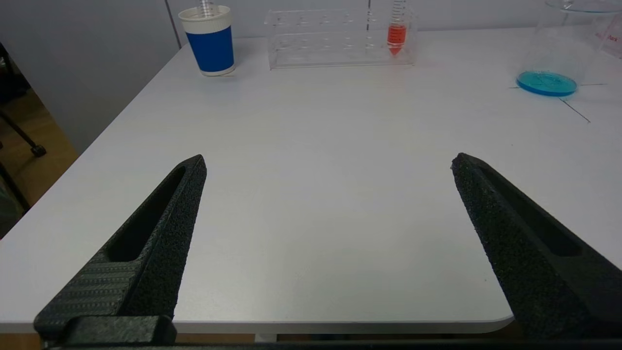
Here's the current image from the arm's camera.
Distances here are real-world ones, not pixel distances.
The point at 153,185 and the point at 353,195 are 20.6 cm apart.
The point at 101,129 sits 89.9 cm from the camera.
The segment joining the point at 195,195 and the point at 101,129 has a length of 97.5 cm.
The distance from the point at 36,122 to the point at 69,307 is 286.8 cm.
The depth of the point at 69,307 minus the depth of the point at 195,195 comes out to -4.7 cm.
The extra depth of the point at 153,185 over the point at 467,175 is 21.5 cm.
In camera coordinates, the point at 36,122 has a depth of 219.9 cm.
